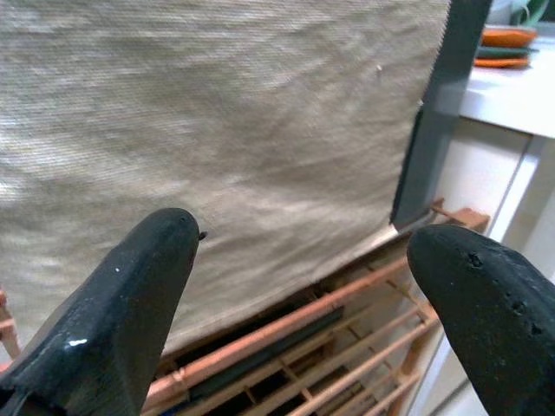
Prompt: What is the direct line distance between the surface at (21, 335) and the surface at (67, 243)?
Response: 68 millimetres

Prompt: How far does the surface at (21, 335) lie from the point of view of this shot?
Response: 199 millimetres

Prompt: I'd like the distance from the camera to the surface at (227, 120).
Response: 201 millimetres

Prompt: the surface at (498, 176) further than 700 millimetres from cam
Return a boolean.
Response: false

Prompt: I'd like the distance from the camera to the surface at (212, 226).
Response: 225 millimetres

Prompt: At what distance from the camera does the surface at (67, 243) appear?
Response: 183 millimetres

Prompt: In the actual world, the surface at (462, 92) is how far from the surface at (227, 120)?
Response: 268 millimetres

